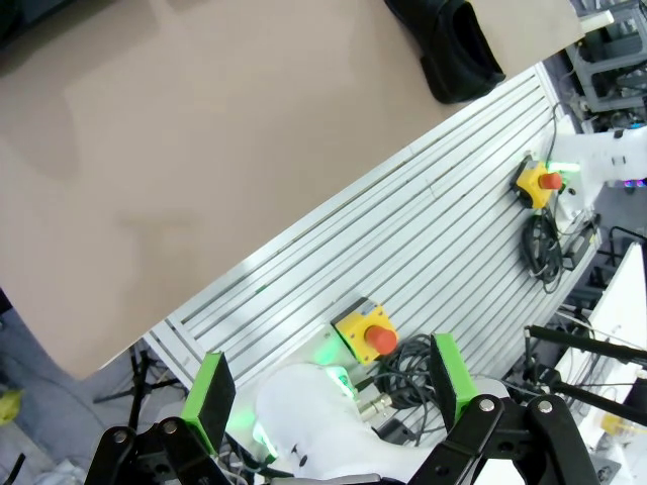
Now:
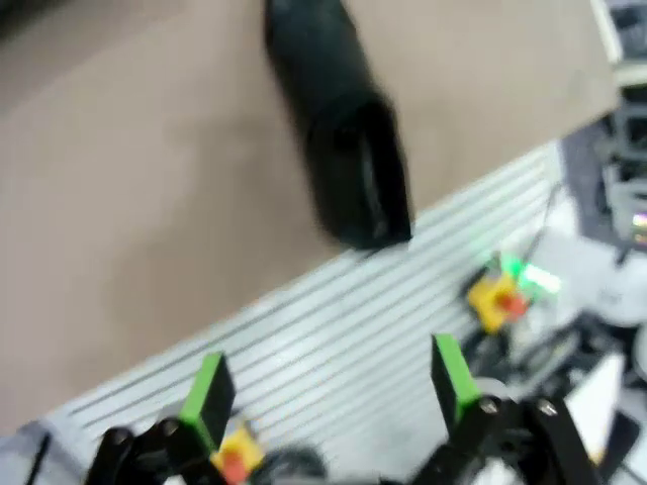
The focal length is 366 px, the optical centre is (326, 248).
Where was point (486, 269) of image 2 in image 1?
[525, 163]
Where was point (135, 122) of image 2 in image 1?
[310, 20]
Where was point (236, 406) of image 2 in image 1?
[362, 297]
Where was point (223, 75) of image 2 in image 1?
out of view
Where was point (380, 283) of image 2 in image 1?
[455, 174]
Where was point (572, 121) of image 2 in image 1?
[557, 42]
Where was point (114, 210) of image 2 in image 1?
[301, 75]
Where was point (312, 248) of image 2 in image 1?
[432, 108]
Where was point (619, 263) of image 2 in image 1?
[618, 137]
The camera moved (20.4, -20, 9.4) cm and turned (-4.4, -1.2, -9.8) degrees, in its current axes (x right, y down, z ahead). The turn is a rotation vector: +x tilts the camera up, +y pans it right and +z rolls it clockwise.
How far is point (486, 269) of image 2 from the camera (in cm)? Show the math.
Match in image 1: (525, 163)
Lens distortion: too large to triangulate
Depth ≈ 62.2 cm
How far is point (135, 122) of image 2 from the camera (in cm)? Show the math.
Match in image 1: (310, 20)
Lens distortion: too large to triangulate
Depth ≈ 27.4 cm
